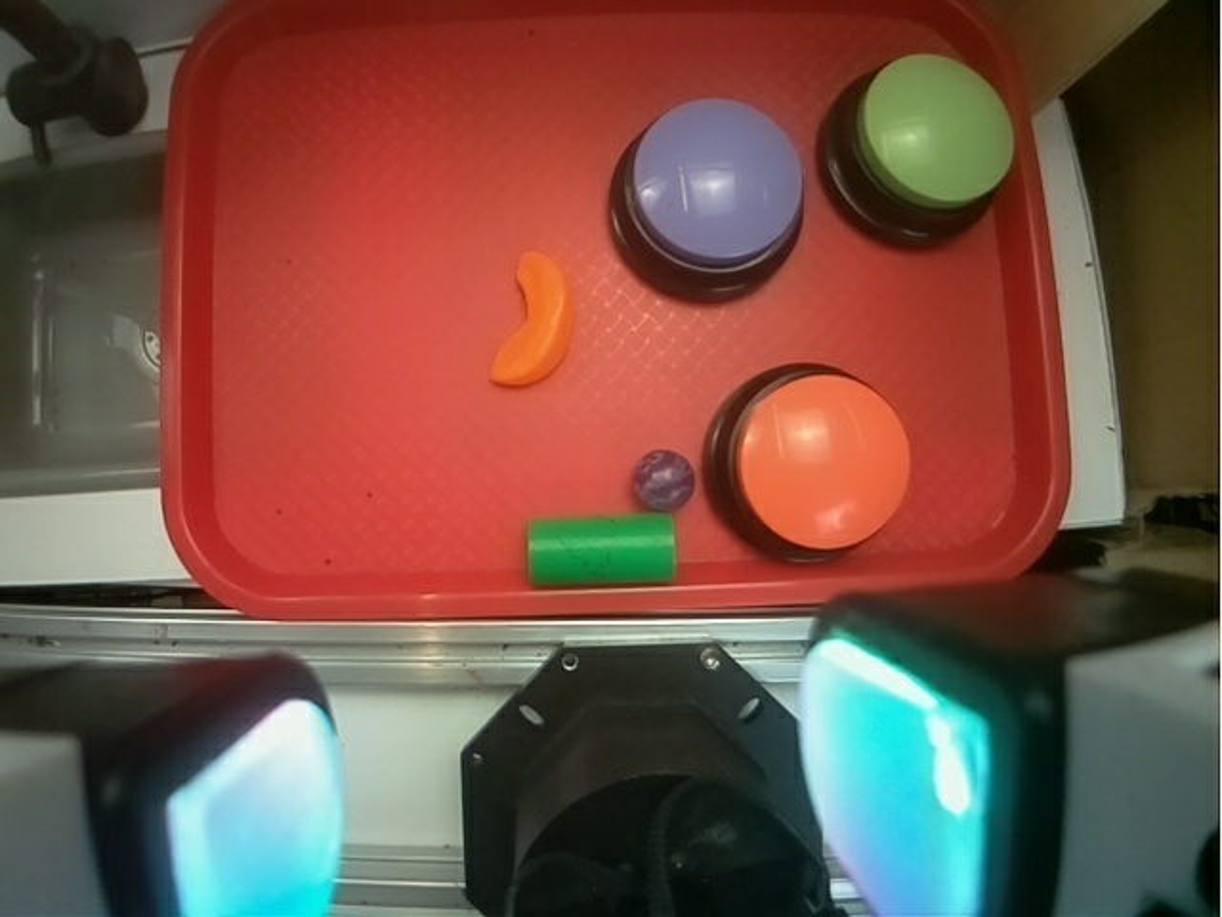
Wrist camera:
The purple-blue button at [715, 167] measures 7.1 cm across.
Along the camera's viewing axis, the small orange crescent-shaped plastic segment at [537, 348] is 27.7 cm out.
